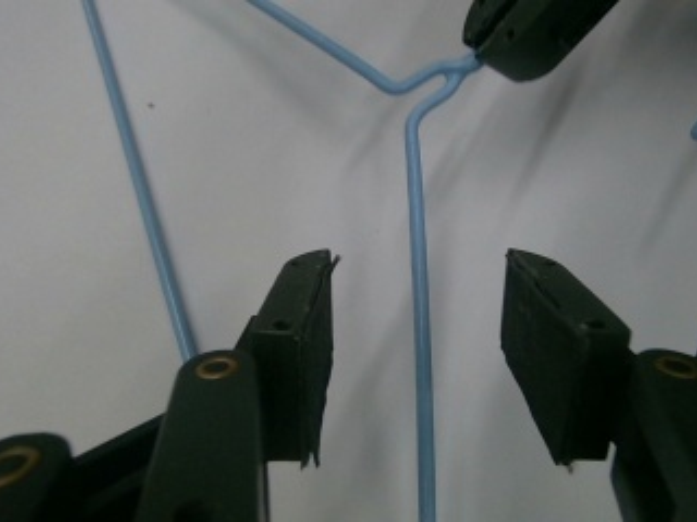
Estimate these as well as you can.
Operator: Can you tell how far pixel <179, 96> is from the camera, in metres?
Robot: 0.193 m.
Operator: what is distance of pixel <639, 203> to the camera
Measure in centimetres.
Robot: 16.2 cm.
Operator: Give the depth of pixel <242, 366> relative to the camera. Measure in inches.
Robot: 2.7 in.
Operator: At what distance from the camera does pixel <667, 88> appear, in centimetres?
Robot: 17.6 cm.
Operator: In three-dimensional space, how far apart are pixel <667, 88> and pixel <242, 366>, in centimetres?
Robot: 19.4 cm.
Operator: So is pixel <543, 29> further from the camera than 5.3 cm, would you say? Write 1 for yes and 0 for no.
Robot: 1
